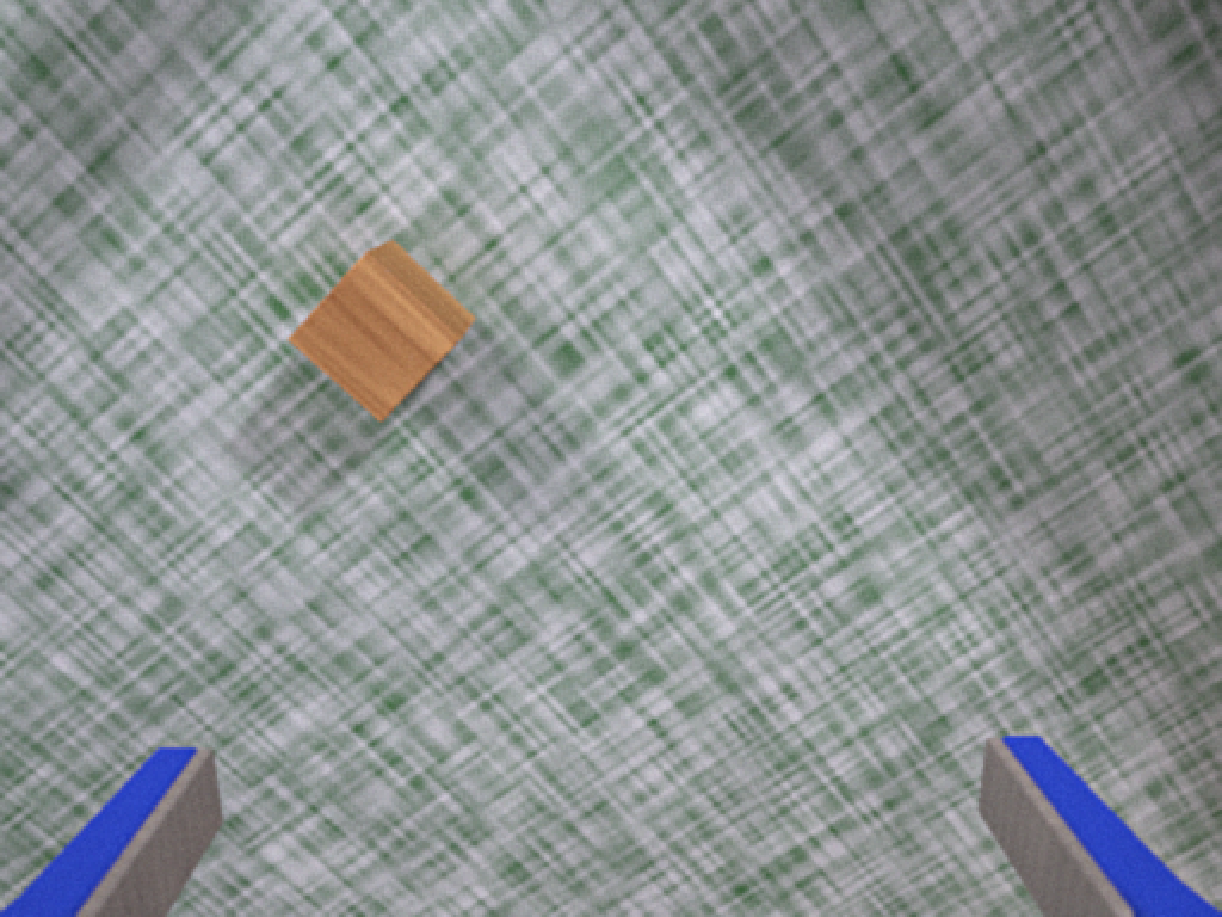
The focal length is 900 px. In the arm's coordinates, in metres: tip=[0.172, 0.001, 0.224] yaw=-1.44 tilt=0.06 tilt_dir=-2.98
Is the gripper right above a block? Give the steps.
Block: at (383, 328)
Spot straight below the gripper: (596, 339)
Error right in the picture ≈ -0.074 m
Error up in the picture ≈ 0.013 m
Picture right, in the arm's axes = (cos(yaw), sin(yaw)) = (cos(-1.44), sin(-1.44)) = (0.130, -0.991)
Picture up, in the arm's axes = (-sin(yaw), cos(yaw)) = (0.991, 0.130)
Move = error right × picture right + error up × picture up = -0.074 × (0.130, -0.991) + 0.013 × (0.991, 0.130) = (0.003, 0.075) m
New position = tip + move = (0.172, 0.001) + (0.003, 0.075) = (0.175, 0.076) m
Distance to move = √(0.003² + 0.075²) = 0.075 m
Lined up (within 0.02 m)? 0.075 ≥ 0.02, so no
